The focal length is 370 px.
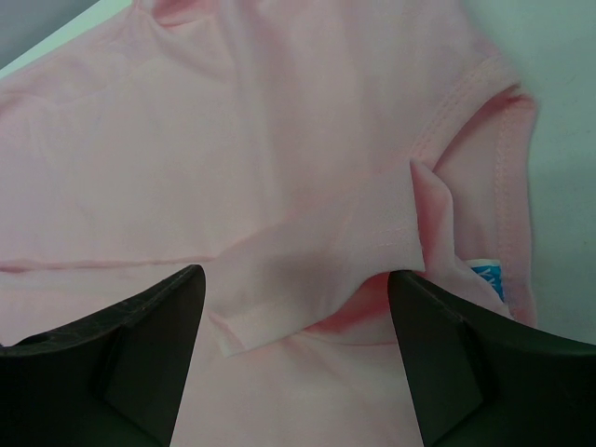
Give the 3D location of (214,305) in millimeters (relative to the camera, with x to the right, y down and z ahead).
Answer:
(-47, 49, 214)

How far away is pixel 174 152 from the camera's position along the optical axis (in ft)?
0.806

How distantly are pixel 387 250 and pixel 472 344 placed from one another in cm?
8.3

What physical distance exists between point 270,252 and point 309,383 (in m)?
0.073

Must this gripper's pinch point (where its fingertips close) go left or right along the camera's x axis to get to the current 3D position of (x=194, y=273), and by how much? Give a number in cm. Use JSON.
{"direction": "left", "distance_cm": 3.5}

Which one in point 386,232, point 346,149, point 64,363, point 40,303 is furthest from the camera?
point 40,303

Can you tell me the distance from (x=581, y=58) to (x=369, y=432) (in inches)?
7.57

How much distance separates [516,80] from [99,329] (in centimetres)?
18.1

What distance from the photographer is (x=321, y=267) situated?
18.1 cm

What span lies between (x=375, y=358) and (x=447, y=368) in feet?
0.324

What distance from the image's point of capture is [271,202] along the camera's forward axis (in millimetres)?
211

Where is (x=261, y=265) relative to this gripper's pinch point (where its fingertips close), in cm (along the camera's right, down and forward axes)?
(-1.6, 0.5, 5.0)

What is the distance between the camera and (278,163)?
20.9 cm

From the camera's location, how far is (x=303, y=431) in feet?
0.647

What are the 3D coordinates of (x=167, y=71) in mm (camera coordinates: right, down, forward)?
(-89, -104, 251)

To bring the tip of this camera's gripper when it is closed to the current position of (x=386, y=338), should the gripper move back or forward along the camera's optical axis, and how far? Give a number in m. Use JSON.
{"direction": "forward", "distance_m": 0.029}

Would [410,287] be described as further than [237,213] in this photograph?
No

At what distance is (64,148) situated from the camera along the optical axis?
300 mm

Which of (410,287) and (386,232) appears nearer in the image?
(410,287)

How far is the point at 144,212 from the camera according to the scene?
10.10 inches

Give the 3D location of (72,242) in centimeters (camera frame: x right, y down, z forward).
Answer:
(-18.0, 1.6, 29.2)

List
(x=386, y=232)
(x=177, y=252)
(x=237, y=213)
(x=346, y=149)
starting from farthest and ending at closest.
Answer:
1. (x=177, y=252)
2. (x=237, y=213)
3. (x=346, y=149)
4. (x=386, y=232)

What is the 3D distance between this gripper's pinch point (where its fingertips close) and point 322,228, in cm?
4.2

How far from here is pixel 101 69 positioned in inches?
11.11

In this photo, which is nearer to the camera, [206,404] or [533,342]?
[533,342]

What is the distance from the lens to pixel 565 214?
0.487 ft

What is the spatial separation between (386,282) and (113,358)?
126mm
